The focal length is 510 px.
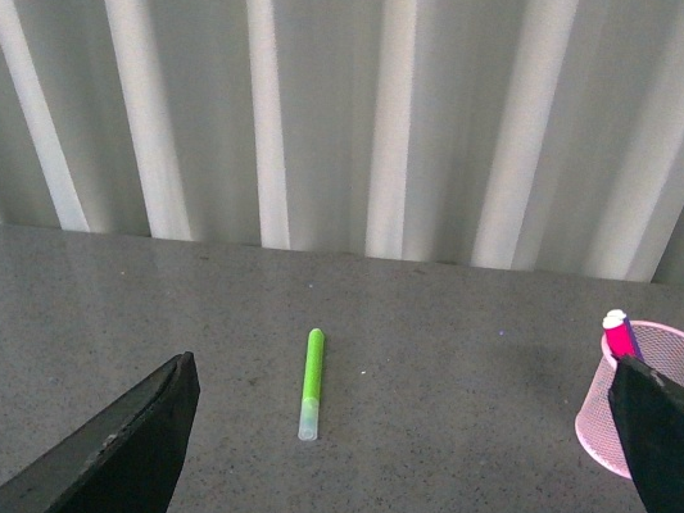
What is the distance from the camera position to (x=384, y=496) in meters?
0.382

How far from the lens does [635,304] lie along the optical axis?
623 mm

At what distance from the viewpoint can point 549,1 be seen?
20.06 inches

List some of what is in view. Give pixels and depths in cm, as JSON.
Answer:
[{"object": "cup", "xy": [680, 368], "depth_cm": 40.5}]

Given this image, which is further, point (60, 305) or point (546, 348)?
point (60, 305)

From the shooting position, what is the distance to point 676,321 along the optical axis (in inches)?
23.31

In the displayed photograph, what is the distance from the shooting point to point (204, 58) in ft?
2.019

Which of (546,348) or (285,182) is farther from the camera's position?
(285,182)

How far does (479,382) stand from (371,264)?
24.2 centimetres

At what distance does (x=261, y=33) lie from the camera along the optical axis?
551mm

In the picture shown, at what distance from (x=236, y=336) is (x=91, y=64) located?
38.8 centimetres

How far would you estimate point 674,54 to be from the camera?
0.541 metres

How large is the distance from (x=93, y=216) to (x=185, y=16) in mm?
304

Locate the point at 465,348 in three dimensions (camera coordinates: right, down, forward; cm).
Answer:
(13.0, 9.7, 53.7)

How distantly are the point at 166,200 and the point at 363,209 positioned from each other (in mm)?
263

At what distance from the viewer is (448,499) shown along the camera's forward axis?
382 millimetres

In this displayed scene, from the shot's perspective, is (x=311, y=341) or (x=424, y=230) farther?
(x=424, y=230)

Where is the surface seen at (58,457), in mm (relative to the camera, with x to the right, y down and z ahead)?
(-39, 27, 69)
